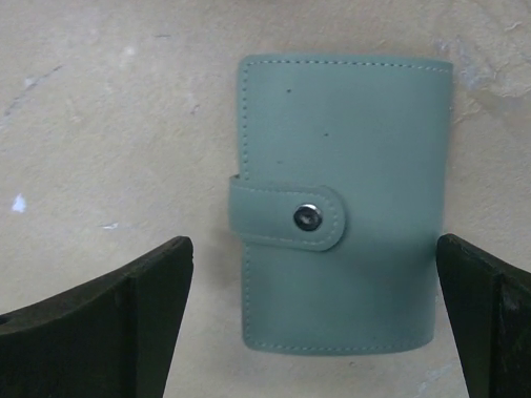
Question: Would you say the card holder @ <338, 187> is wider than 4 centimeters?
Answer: Yep

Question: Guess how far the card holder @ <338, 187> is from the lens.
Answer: Its depth is about 138 millimeters.

